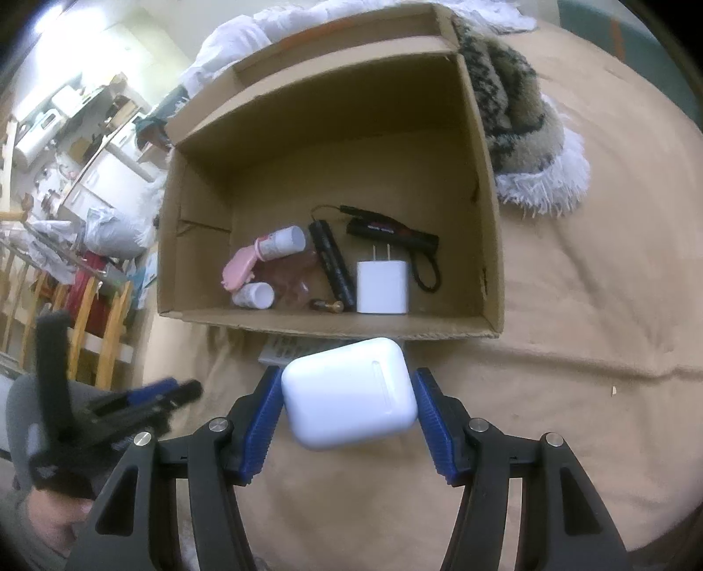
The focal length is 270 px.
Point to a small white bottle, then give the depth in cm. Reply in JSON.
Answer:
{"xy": [254, 295], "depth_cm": 25.4}

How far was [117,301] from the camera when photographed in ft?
3.669

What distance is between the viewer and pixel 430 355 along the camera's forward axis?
0.664 feet

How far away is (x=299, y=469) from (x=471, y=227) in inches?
9.94

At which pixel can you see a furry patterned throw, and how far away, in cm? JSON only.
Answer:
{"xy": [514, 110], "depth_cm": 19.8}

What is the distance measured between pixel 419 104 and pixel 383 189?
0.288 ft

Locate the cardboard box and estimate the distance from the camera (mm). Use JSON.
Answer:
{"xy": [490, 229], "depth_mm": 126}

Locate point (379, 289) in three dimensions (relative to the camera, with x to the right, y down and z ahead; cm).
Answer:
(2.4, -1.2, 21.4)

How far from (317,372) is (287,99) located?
0.673ft

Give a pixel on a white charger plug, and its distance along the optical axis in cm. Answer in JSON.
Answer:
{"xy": [381, 287], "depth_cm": 21.3}

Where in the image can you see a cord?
(439, 275)

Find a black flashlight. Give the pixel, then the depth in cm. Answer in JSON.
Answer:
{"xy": [332, 264], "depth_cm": 23.9}

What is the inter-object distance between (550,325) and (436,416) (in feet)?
0.529

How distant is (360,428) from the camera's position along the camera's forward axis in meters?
0.098

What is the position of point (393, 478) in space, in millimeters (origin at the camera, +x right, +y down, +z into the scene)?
(34, 132, 174)

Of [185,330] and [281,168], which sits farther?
[185,330]

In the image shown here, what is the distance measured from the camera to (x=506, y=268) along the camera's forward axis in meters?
0.203

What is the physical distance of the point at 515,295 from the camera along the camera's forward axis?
0.192 metres

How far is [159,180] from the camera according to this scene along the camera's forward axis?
0.373m

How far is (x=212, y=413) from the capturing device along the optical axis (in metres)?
0.251

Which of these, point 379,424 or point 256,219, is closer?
point 379,424

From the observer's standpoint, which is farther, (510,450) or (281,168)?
(281,168)

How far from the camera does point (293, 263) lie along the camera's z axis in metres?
0.263
